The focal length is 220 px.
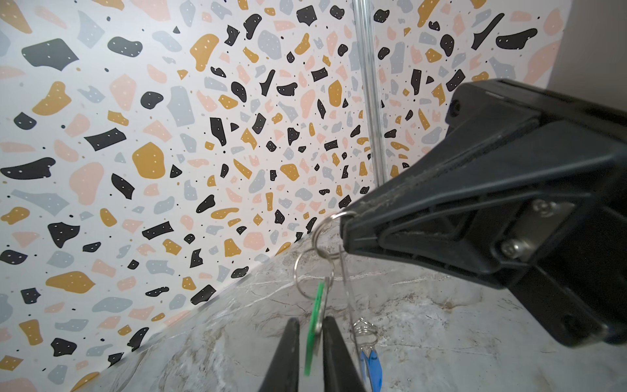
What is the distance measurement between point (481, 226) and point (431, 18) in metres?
0.627

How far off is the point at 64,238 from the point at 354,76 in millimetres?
772

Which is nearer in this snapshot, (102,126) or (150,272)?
(102,126)

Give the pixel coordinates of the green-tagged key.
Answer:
(313, 334)

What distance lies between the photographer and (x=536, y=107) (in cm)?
8.0

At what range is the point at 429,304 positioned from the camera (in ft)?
1.288

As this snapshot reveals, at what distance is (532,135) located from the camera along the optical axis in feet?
0.236

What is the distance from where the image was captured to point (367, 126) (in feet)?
2.465

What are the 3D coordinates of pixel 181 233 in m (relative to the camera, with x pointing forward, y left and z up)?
(0.505, 0.293, -0.057)

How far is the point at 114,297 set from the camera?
18.02 inches

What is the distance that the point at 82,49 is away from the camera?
359 mm

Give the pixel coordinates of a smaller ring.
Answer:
[309,271]

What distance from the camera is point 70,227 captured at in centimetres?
39.6

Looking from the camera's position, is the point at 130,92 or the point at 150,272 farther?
the point at 150,272

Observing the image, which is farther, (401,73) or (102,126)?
(401,73)

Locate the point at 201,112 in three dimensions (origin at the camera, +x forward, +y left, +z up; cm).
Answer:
(47.4, 23.3, 19.1)

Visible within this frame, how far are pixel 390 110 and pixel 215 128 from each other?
1.711ft

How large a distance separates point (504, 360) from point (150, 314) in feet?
2.194

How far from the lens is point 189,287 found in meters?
0.542

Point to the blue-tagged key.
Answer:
(372, 370)
